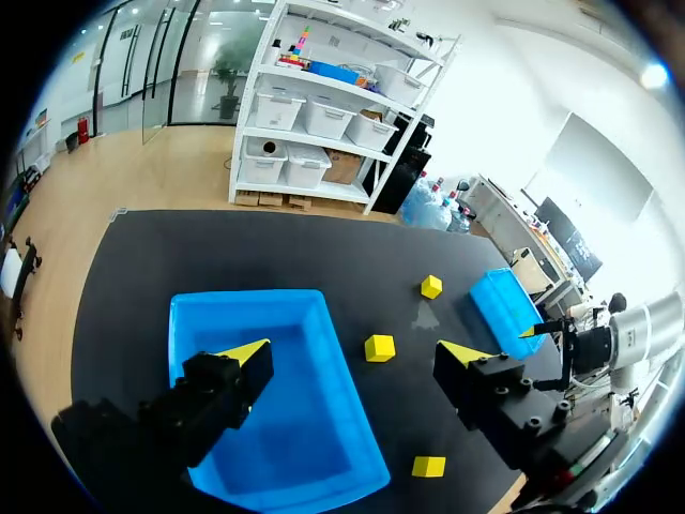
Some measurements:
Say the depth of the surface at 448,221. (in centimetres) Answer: approximately 165.7 centimetres
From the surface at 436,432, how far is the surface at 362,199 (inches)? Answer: approximately 66.9 inches
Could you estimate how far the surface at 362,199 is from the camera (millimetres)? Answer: approximately 1768 millimetres
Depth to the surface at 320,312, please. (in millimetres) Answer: approximately 242 millimetres
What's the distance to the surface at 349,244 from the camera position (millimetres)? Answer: approximately 439 millimetres
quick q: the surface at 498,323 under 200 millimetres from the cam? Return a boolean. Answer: false
